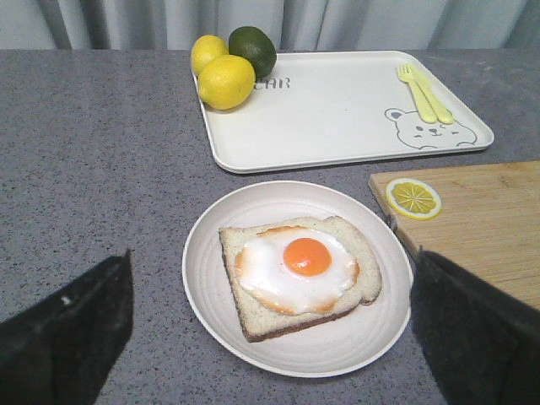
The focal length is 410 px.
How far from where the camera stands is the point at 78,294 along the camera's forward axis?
0.260ft

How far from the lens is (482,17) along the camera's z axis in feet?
2.573

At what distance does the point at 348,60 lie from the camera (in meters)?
0.692

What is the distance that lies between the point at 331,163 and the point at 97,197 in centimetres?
26.0

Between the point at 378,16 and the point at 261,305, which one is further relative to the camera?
the point at 378,16

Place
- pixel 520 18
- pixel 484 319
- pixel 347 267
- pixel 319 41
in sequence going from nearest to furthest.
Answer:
1. pixel 484 319
2. pixel 347 267
3. pixel 319 41
4. pixel 520 18

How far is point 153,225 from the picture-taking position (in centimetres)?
40.3

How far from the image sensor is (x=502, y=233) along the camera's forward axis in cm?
42.8

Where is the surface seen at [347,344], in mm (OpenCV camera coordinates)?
(61, 128, 332)

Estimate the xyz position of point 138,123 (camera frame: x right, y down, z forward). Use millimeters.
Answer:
(-164, -75, 516)

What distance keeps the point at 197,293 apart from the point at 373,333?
0.147 metres

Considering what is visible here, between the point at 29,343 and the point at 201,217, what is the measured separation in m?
0.317

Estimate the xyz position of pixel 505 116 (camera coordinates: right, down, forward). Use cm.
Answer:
(35.1, -10.1, 62.3)

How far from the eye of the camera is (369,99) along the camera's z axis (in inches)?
24.17

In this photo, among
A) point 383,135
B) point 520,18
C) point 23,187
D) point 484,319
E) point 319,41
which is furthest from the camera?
point 520,18

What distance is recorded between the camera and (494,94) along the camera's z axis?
0.666 metres

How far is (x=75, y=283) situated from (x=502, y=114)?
675 mm

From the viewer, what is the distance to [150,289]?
0.353 meters

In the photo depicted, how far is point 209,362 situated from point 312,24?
566 mm

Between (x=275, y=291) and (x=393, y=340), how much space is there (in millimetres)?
97

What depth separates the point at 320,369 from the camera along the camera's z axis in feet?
1.009

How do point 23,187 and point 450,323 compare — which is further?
point 23,187

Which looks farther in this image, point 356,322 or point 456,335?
point 356,322
